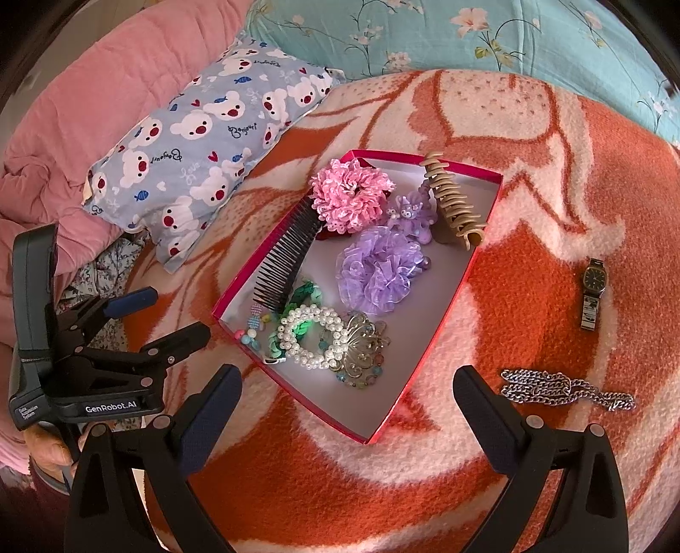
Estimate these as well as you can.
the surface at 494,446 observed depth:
6 centimeters.
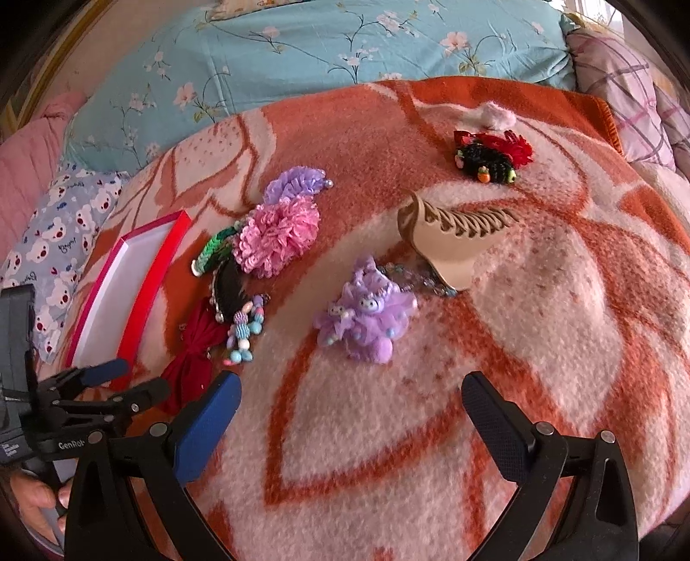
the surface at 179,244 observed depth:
34 centimeters.
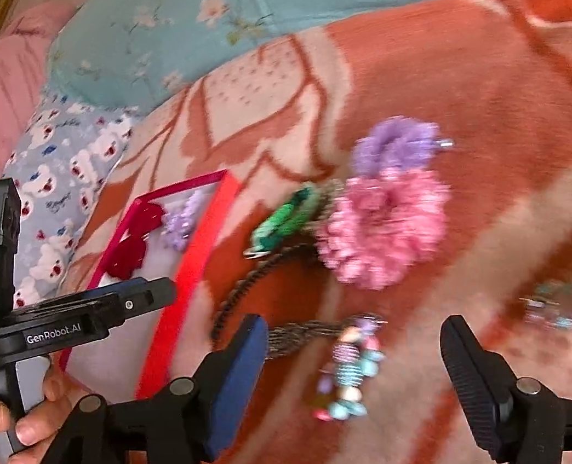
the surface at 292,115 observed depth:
43 centimeters.
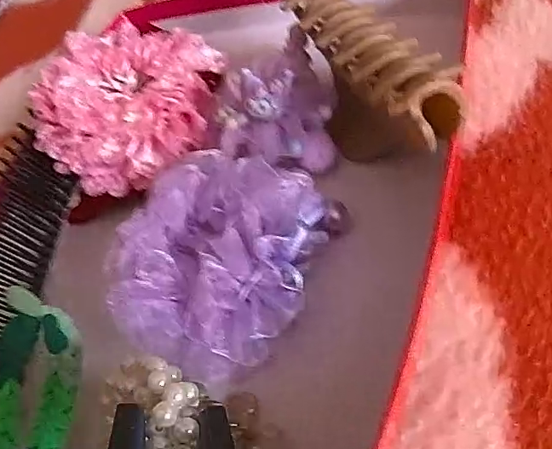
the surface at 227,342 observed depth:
15 centimeters.
